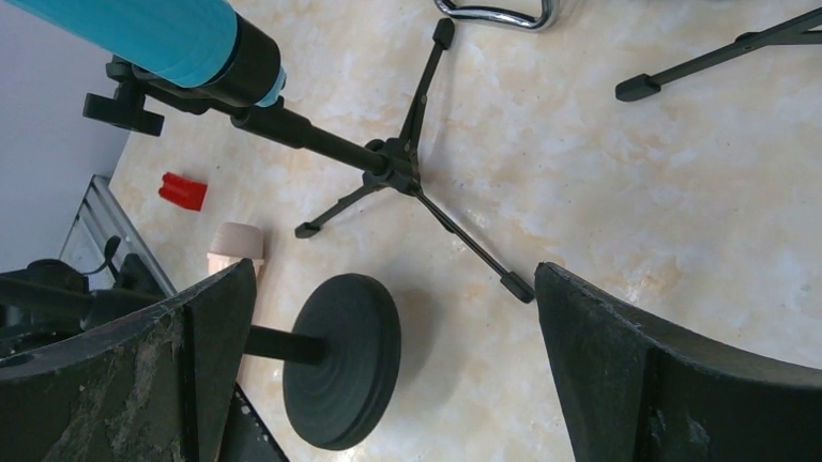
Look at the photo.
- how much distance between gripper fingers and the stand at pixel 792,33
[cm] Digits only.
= 20.0
